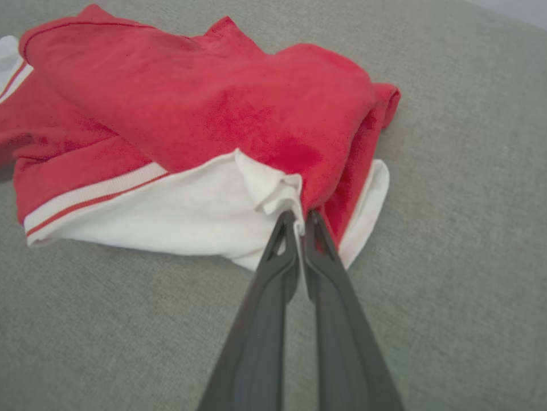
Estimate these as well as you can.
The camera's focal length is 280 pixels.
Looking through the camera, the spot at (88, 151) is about 178 mm away.
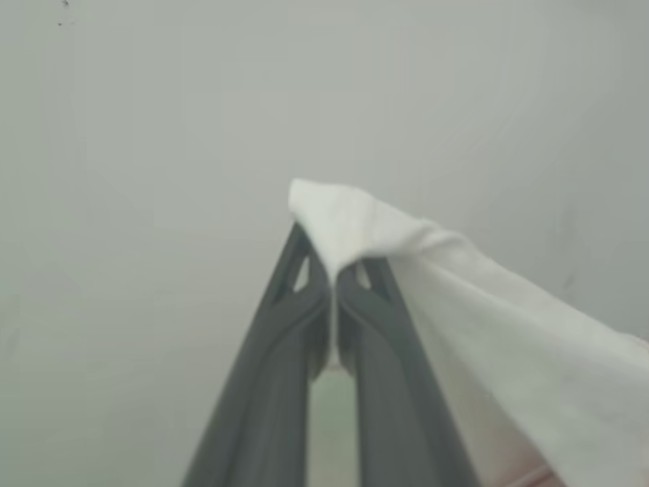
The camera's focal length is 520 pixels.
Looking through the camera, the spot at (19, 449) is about 437 mm away.
